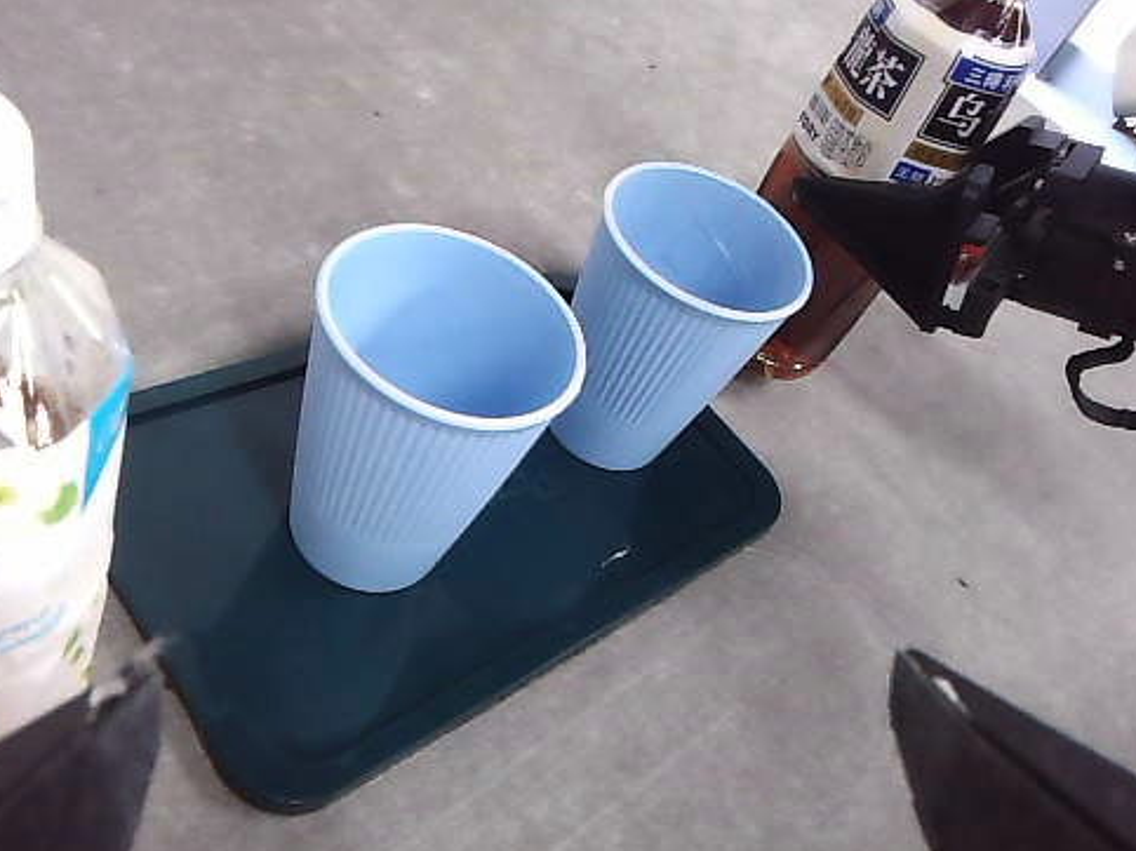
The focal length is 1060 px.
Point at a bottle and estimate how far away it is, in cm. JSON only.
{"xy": [930, 66], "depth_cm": 38.9}
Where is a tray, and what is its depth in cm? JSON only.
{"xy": [309, 682], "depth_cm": 34.4}
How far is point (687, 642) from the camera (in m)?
0.41
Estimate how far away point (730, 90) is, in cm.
72.0
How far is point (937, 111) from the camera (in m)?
0.40
